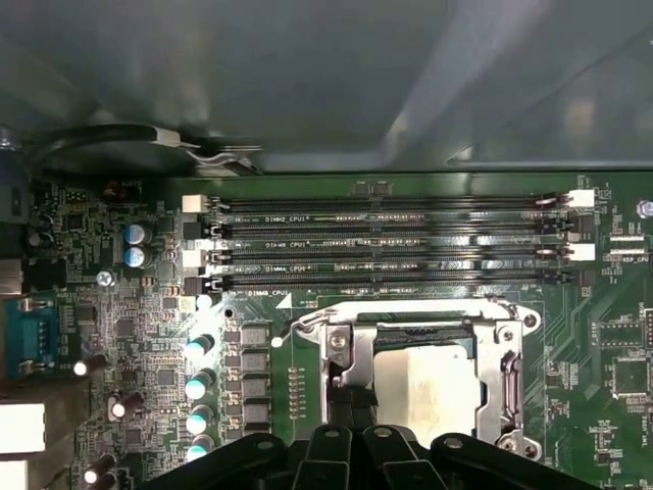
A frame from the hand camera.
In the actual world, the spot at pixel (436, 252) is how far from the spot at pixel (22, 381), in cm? I'd say 17.2 cm.
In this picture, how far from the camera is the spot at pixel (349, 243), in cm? 17.0 cm.
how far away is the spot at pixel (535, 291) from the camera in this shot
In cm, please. Close to 17.4 cm.
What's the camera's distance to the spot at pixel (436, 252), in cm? Approximately 17.0 cm.
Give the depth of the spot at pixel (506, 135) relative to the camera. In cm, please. 12.5 cm.
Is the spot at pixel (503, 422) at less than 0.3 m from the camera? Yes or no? Yes
